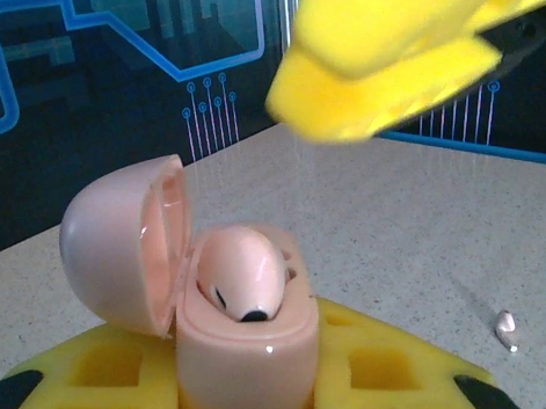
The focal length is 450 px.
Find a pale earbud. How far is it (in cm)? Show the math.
Position in the image: (241, 276)
Endpoints: (198, 274), (285, 274)
Size in the image = 285 − 198 = 87 px
Actual size ≈ 1.3 cm
Depth = focal length × actual size ÷ size in the image = 450 × 1.3 ÷ 87 = 6.7 cm
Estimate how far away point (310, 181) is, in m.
0.654
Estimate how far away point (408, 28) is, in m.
0.069
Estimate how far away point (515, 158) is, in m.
0.677
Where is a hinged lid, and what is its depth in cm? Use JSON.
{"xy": [125, 229], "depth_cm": 6.4}
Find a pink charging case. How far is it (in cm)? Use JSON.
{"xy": [130, 252], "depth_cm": 6.3}
